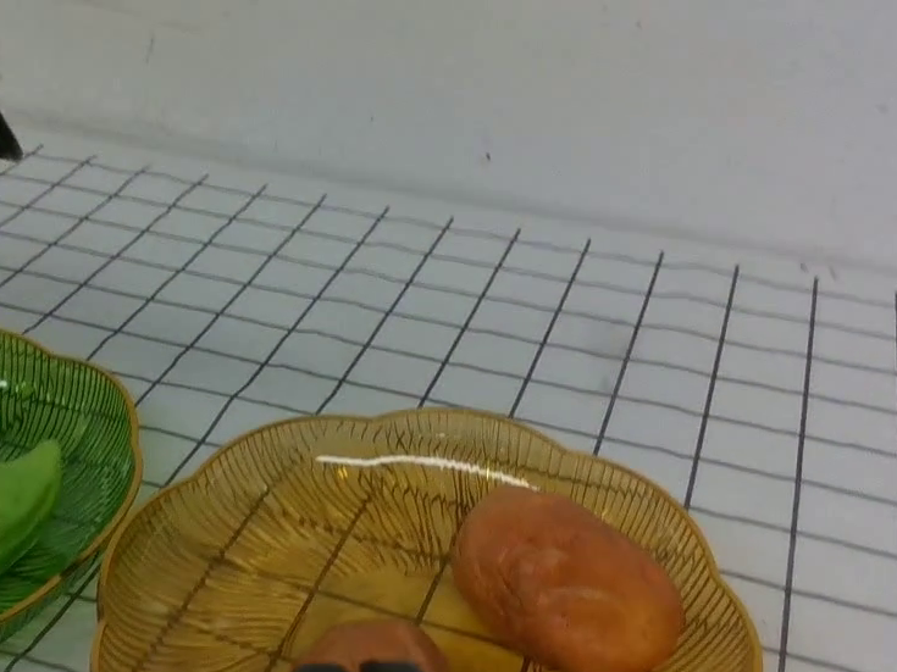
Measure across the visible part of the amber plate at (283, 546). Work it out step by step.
Actual size: about 25.6 cm
Edges: (99, 584), (761, 671)
Apparent size = sqrt((761 - 99)^2 + (671 - 584)^2) = 668 px
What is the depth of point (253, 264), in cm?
75.1
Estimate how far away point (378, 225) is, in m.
0.80
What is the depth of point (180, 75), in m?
0.86
